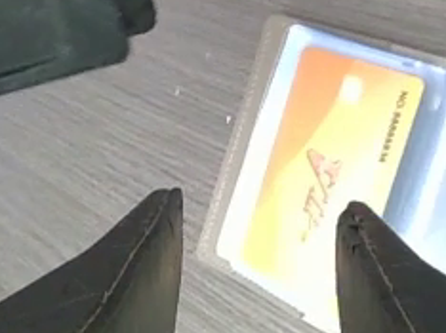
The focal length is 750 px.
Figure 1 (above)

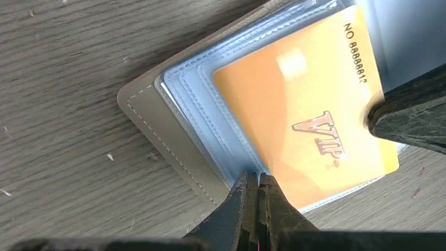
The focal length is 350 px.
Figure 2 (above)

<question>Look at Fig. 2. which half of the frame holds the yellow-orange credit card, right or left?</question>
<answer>right</answer>
